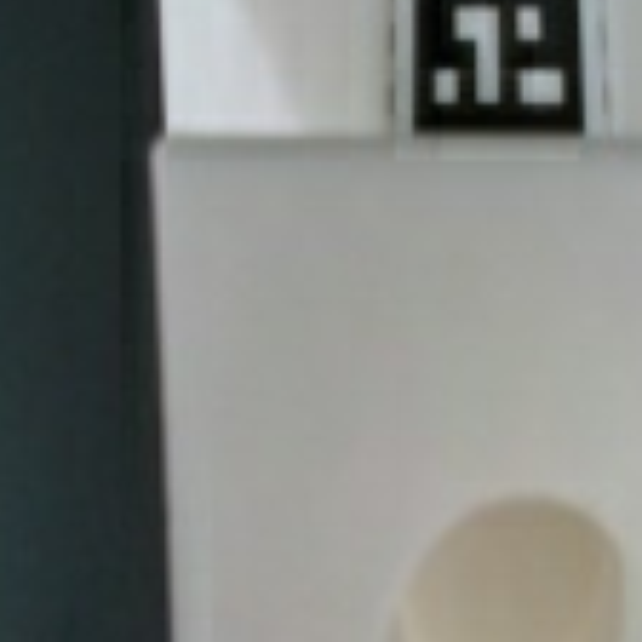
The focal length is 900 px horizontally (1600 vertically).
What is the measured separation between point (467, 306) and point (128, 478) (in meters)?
0.089

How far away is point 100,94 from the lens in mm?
132

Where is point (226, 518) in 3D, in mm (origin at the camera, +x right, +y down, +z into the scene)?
(-6, 8, 64)

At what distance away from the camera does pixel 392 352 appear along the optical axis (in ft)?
0.202

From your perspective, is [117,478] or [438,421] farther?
[117,478]

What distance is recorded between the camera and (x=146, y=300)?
0.445 feet

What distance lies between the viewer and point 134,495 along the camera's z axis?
0.140 metres

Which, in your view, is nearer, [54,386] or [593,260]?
[593,260]

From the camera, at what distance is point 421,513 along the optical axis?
0.063 meters

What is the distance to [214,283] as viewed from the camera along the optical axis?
62 mm

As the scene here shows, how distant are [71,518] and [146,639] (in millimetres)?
15

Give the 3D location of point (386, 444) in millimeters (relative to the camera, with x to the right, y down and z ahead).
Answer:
(5, 5, 62)

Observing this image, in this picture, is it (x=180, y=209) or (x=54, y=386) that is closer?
(x=180, y=209)

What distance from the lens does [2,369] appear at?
13.9cm

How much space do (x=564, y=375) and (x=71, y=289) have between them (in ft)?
0.302

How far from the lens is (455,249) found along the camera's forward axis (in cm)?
6.0

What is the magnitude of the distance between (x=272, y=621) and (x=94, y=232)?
0.256 feet

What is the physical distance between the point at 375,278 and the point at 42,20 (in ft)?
0.279

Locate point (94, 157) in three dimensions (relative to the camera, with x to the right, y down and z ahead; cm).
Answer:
(-3.1, -1.3, 13.4)

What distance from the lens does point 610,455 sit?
61 mm
